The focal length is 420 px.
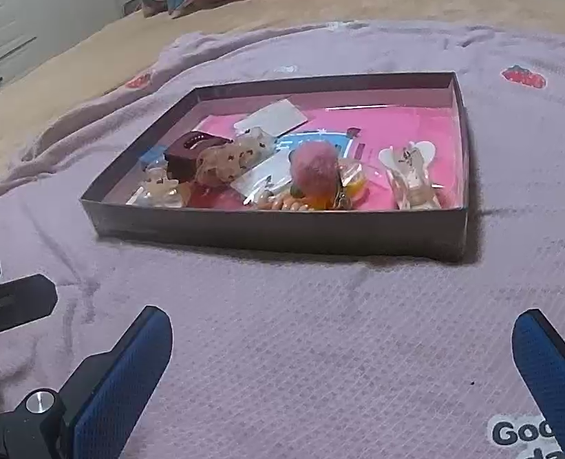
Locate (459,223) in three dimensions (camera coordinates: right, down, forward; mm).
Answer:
(102, -2, 230)

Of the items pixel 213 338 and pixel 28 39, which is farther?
pixel 28 39

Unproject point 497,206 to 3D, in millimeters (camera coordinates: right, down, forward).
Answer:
(150, -15, 270)

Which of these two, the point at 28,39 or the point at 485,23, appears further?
the point at 28,39

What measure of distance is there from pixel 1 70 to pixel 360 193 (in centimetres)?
246.5

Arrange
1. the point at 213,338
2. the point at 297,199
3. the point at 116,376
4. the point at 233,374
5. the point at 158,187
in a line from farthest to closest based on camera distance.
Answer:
1. the point at 158,187
2. the point at 297,199
3. the point at 213,338
4. the point at 233,374
5. the point at 116,376

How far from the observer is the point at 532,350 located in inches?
3.59

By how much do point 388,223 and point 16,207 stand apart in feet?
1.367

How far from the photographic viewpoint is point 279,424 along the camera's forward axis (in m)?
0.193

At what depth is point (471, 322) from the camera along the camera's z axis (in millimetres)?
207

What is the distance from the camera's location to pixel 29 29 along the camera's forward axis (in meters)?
1.996

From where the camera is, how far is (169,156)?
0.335 meters

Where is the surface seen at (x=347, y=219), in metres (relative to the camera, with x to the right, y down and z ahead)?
(0.039, -0.006, 0.250)

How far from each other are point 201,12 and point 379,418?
1.366 meters

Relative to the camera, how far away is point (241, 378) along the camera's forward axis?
0.716 ft

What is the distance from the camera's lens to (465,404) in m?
0.175

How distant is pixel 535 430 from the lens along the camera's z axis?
0.498 feet

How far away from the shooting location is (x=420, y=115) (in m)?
0.395

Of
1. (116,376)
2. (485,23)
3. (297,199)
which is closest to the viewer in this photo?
(116,376)

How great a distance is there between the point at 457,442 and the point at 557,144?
27.0cm

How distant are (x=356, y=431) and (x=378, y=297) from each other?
82mm

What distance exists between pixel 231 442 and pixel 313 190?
168 mm

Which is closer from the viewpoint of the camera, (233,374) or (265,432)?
(265,432)
